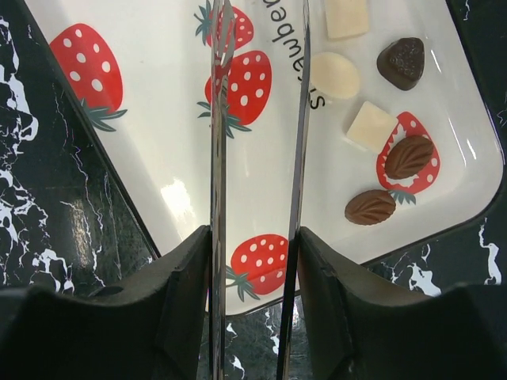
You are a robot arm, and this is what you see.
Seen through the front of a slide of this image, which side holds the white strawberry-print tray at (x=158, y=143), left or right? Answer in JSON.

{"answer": "left"}

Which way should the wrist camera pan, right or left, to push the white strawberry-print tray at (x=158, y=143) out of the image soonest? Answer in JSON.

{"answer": "right"}

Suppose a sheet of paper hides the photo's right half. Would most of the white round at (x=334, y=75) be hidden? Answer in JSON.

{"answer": "yes"}

